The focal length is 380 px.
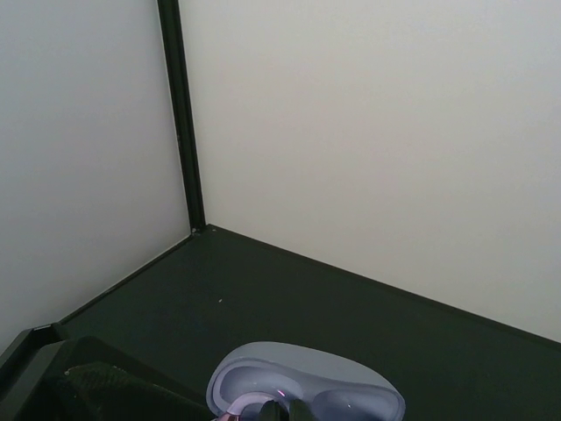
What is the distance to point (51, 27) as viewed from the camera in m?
0.58

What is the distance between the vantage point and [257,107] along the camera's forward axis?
2.401ft

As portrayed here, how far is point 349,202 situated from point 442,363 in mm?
304

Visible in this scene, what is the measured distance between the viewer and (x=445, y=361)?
0.56 m

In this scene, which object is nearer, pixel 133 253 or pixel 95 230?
pixel 95 230

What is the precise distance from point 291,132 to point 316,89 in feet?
0.31

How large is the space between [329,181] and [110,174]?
0.42 metres

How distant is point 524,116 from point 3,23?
0.73m

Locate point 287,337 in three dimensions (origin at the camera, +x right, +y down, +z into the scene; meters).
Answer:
(0.010, 0.202, 0.604)

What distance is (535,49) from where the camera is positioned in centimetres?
47.1

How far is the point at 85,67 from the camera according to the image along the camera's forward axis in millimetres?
645

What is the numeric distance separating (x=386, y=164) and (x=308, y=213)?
19.5 cm

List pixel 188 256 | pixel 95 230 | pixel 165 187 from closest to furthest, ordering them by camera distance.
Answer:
1. pixel 95 230
2. pixel 188 256
3. pixel 165 187

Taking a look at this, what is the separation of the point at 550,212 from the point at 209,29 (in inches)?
25.51

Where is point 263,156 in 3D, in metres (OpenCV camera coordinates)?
(-0.035, -0.110, 0.774)

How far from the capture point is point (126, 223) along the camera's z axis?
79.6 cm

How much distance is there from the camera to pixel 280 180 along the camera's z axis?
2.537 ft

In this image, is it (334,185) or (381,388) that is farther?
(334,185)

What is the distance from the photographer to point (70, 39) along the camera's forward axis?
613 mm

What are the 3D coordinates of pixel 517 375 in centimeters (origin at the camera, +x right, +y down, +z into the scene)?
(33.5, 23.4, 53.6)

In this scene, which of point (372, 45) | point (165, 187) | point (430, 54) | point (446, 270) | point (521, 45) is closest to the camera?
point (521, 45)

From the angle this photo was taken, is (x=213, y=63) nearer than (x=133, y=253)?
Yes

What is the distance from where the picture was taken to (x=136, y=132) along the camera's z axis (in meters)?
0.76
